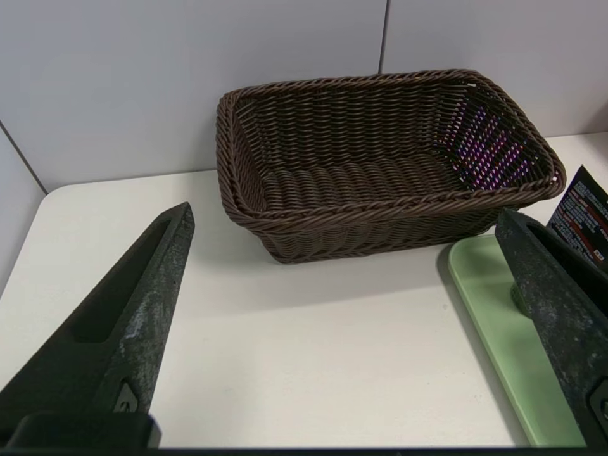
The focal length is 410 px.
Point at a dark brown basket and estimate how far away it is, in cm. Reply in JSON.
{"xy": [376, 163], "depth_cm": 49.4}
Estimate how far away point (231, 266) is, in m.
0.406
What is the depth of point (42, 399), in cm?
6.2
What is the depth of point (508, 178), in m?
0.403
